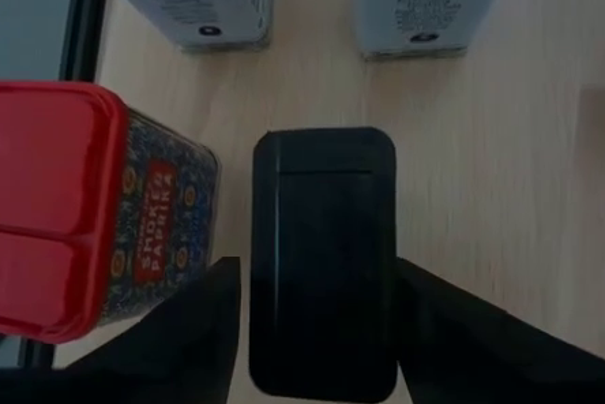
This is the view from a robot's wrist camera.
Compared with the jaws, is the red tin seen at x=59, y=210 on the left or the right?
Answer: left
whats the distance to the black-lidded tin seen at x=322, y=265 from the gripper fingers
(Unit: cm) Number only.
Answer: 2.1
Tell me the distance between the camera and the red tin seen at x=59, y=210. (Unit: cm) Number only.
Answer: 10.8
Up or down, in the image from the gripper's camera, to point the fingers at the red tin seen at x=59, y=210?
Answer: up
